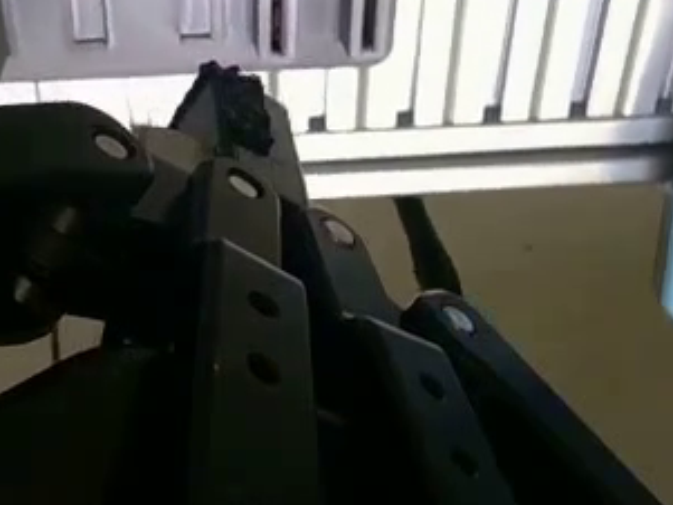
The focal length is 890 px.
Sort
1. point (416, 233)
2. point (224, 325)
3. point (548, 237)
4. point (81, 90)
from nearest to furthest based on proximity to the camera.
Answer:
point (224, 325), point (81, 90), point (416, 233), point (548, 237)

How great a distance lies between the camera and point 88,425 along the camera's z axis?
0.076m

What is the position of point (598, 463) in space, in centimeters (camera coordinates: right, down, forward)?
(2.8, 2.3, 10.4)

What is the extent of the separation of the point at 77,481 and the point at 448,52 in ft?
1.115

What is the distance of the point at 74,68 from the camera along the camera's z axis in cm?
35.1

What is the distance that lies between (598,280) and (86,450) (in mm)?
1528

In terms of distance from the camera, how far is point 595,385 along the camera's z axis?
1682mm

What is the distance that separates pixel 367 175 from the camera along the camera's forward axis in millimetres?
417

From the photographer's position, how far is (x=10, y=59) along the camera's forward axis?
34.4 cm

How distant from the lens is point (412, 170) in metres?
0.420

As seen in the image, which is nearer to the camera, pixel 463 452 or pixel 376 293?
pixel 463 452

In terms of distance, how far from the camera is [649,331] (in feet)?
5.285

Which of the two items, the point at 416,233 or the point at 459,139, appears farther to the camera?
the point at 416,233

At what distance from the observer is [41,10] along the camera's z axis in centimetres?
33.4

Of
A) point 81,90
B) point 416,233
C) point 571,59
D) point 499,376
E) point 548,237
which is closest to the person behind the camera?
point 499,376

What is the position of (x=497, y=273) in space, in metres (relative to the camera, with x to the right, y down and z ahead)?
(0.255, 0.031, 1.496)

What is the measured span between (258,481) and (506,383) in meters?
0.047

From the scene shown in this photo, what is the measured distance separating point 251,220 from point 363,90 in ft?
0.953

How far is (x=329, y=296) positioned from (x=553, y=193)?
1.357 m

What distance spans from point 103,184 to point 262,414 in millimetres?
38

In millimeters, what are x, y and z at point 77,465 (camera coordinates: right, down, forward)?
(-21, 17, 72)

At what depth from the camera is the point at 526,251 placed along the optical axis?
147.6 centimetres

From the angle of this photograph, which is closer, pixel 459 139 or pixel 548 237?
pixel 459 139
